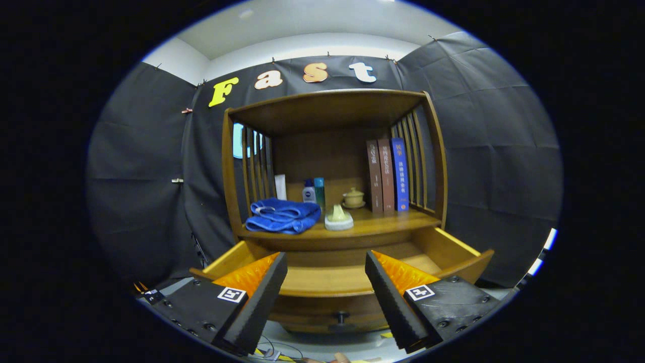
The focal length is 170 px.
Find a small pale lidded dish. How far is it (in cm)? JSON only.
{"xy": [338, 219], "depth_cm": 40.4}
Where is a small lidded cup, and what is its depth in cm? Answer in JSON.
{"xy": [353, 197], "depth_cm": 59.9}
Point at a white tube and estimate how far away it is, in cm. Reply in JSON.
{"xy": [280, 187], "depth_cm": 64.3}
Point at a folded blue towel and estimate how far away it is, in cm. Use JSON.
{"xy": [282, 216], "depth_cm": 42.4}
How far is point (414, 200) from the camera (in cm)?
51.5
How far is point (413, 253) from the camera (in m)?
0.391
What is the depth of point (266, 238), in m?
0.369
